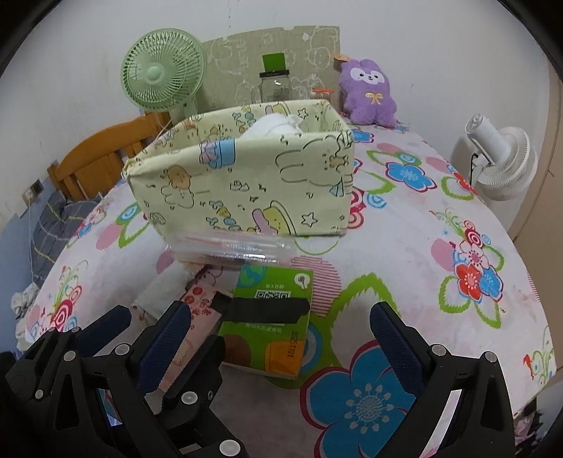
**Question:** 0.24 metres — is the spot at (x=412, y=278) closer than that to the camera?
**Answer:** yes

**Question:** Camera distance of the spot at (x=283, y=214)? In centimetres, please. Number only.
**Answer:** 18.2

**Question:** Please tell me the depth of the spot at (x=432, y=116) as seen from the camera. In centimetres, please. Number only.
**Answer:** 49.7

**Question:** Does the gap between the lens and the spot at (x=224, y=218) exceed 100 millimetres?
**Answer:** yes

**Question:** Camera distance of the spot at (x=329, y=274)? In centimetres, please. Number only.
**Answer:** 17.2

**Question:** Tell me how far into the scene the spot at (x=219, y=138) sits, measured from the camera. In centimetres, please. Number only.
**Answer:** 27.1

